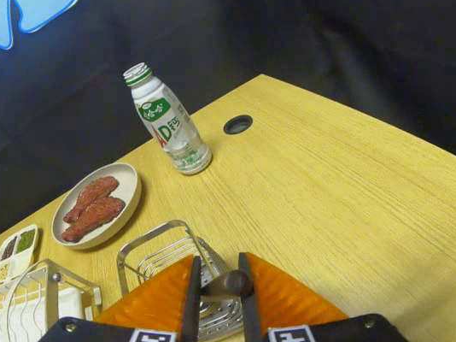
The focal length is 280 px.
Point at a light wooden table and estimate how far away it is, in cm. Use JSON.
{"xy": [383, 214], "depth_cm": 22.3}
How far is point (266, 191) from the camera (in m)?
0.323
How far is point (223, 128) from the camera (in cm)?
49.6
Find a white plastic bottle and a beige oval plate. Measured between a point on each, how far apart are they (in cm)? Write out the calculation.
White plastic bottle: pixel (170, 119), depth ≈ 36.4 cm
Beige oval plate: pixel (124, 178), depth ≈ 48.1 cm
Gap across the image ≈ 15.1 cm
Depth gap = 48.1 - 36.4 = 11.7 cm
Straight-line distance = sqrt(gap across the image^2 + depth gap^2) = sqrt(15.1^2 + 11.7^2) = 19.1 cm
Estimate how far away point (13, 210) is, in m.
0.554
